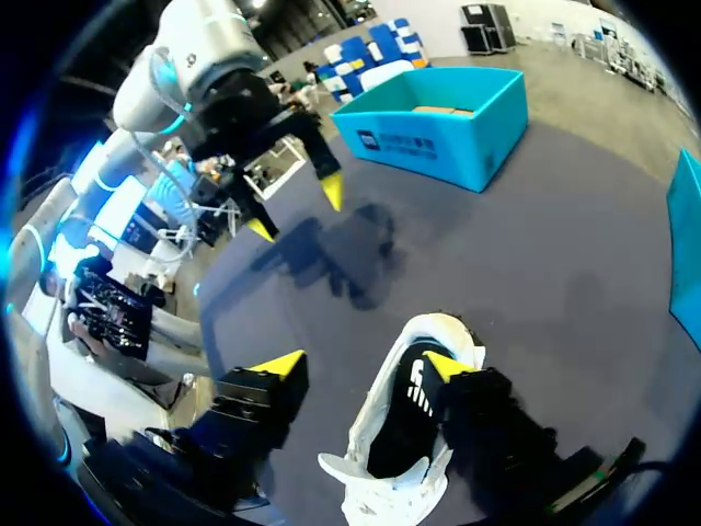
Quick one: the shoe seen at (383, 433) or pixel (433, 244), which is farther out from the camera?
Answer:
Pixel (433, 244).
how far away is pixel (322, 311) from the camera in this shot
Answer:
Approx. 14.3 inches.
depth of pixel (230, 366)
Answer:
Approx. 15.6 inches.
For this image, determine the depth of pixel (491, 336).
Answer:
Approx. 9.4 inches.
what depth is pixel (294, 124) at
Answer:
Approx. 6.8 inches.
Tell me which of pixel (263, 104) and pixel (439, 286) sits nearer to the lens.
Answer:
Pixel (263, 104).
